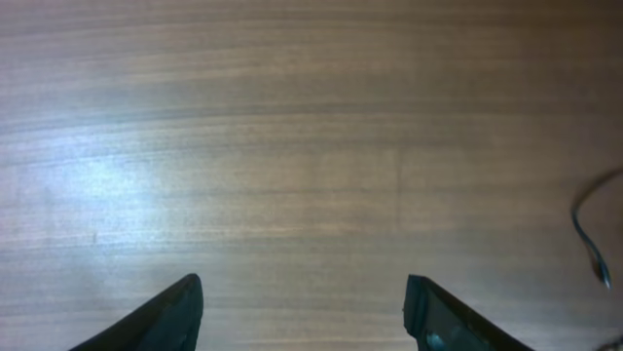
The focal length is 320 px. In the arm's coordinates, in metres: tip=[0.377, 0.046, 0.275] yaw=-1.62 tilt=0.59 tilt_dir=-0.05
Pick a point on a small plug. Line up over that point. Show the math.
Small plug: at (604, 279)
Where the gripper would land: (309, 242)
Gap right in the picture ~ 0.341 m
Gap up in the picture ~ -0.040 m
Picture right, in the arm's axes = (cos(yaw), sin(yaw)) = (cos(-1.62), sin(-1.62)) = (-0.049, -0.999)
Picture up, in the arm's axes = (-sin(yaw), cos(yaw)) = (0.999, -0.049)
Move = gap right * picture right + gap up * picture up = 0.341 * (-0.049, -0.999) + (-0.040) * (0.999, -0.049) = (-0.057, -0.339) m
New position = tip + move = (0.377, 0.046) + (-0.057, -0.339) = (0.320, -0.293) m
Length of the move = sqrt((-0.057)**2 + (-0.339)**2) = 0.344 m
Lined up before moving (within 0.02 m)? 0.344 >= 0.02, so no
